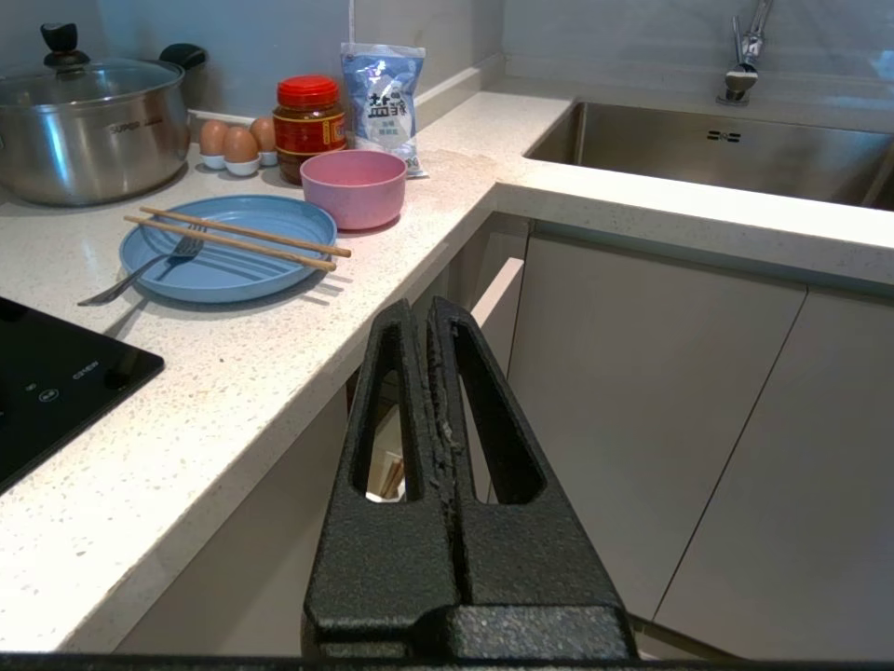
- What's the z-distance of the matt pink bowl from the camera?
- 61.5 cm.
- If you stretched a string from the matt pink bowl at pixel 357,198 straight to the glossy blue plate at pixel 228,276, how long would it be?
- 15.7 cm.
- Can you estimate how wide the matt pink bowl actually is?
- 10.5 cm.
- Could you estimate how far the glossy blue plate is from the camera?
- 55.6 cm.
